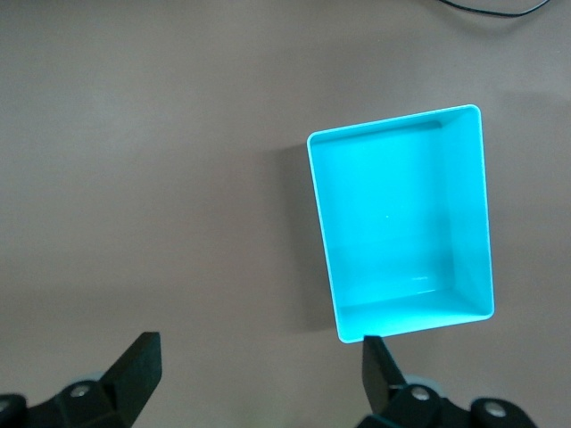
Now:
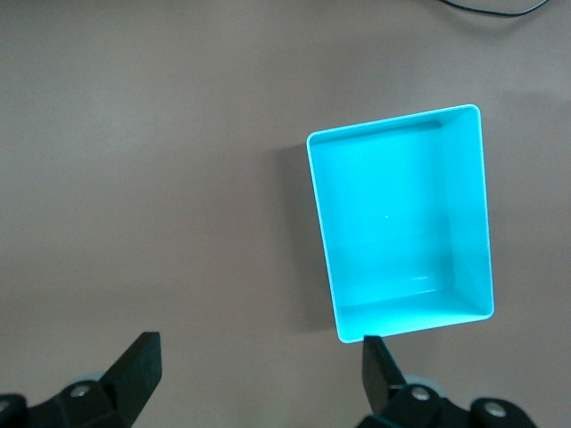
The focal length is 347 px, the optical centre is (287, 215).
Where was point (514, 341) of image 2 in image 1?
[514, 341]
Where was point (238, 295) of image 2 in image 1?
[238, 295]
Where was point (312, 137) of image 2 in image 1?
[313, 137]
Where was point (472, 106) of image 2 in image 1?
[473, 106]
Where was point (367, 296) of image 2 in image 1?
[367, 296]
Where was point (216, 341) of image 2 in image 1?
[216, 341]
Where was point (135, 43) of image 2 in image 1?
[135, 42]
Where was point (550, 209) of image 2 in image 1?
[551, 209]
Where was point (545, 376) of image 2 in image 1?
[545, 376]
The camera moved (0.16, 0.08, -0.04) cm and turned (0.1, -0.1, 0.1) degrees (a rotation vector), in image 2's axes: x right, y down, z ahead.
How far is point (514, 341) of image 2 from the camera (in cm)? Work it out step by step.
Same point in image 1: (514, 341)
Lens distortion: small
Corrected for the turn = (514, 341) rotated by (-0.1, 0.1, -0.1) degrees = (515, 341)
Parallax in x = 515 - 514 = 1 px, too small to triangulate
Depth by eye ~ 63.9 cm
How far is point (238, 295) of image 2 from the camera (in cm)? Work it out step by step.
Same point in image 1: (238, 295)
Lens distortion: small
Corrected for the turn = (238, 295) rotated by (-0.1, 0.1, -0.1) degrees = (239, 296)
Parallax in x = 239 - 238 = 1 px, too small to triangulate
Depth by eye ~ 61.5 cm
